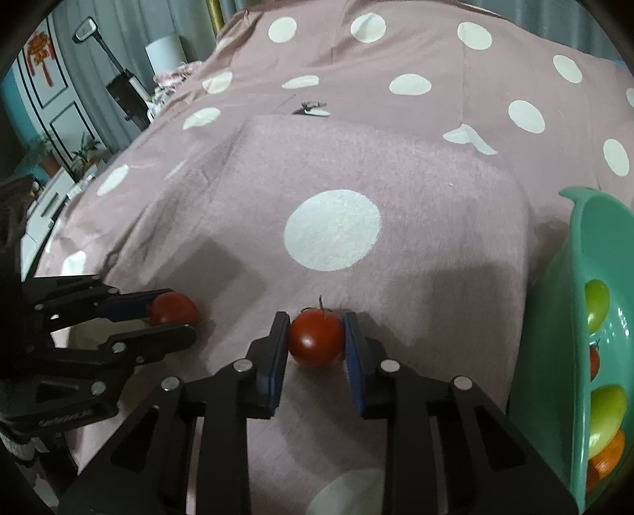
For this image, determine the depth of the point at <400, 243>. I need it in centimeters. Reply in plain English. The camera is 14.8 centimeters from the point at <400, 243>.
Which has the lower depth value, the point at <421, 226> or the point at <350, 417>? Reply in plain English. The closer one is the point at <350, 417>.
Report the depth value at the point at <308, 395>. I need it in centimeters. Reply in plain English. About 11.0 centimeters.
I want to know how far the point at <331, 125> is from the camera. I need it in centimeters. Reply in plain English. 20.2 centimeters or so.
